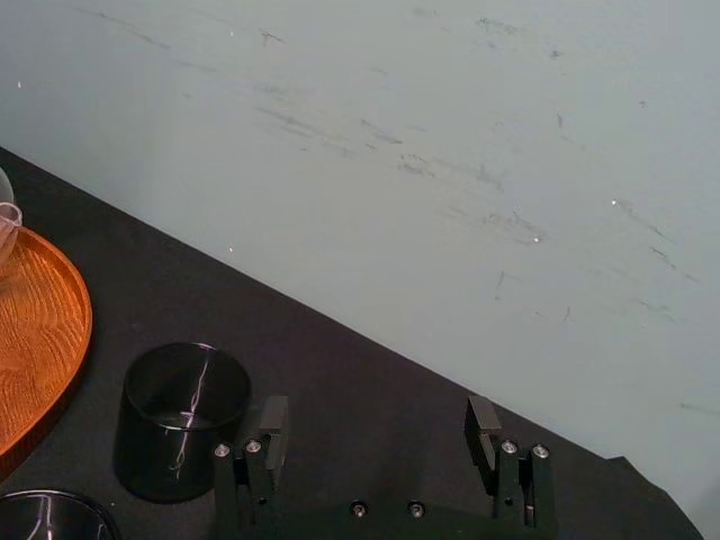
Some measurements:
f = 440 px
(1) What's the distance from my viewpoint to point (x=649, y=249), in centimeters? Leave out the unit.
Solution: 34.0
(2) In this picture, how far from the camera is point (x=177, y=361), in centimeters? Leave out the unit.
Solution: 26.4
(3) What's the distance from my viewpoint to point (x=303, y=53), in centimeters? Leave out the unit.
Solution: 38.0
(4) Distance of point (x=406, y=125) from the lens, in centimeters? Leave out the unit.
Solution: 37.4
